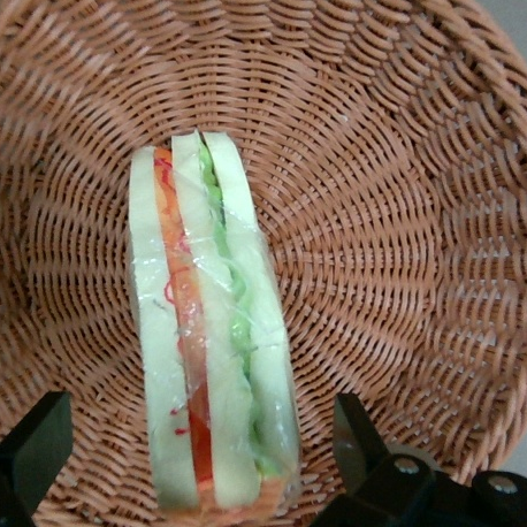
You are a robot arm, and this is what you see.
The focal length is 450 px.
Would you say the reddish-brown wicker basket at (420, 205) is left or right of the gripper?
The reddish-brown wicker basket at (420, 205)? right.
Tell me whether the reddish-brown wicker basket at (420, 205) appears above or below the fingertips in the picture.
The reddish-brown wicker basket at (420, 205) appears above the fingertips in the picture.
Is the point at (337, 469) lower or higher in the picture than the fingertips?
The point at (337, 469) is lower in the picture.
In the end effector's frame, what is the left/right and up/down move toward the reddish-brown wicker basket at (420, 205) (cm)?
Go 10.3cm right and 6.7cm up.
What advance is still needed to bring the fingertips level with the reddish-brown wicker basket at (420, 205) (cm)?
That'd be 7.0cm.
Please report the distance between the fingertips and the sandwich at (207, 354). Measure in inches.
Distance is 1.2in.
